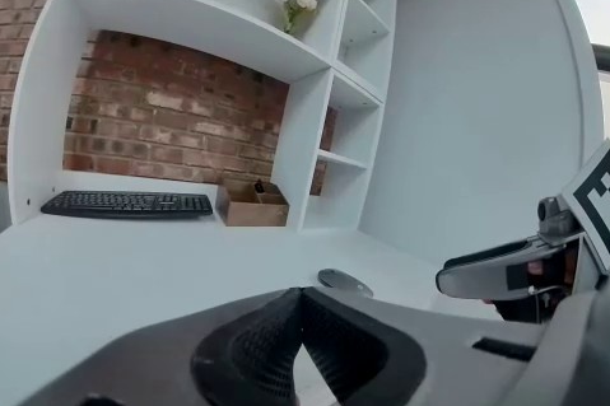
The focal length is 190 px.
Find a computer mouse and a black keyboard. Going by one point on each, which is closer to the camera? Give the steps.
Computer mouse: at (334, 278), depth ≈ 32.8 cm
Black keyboard: at (184, 208), depth ≈ 45.4 cm
Compare the depths: 32.8 < 45.4
Closer to the camera: computer mouse
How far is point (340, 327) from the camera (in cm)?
7.3
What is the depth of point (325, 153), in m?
0.559
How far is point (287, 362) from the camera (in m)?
0.083
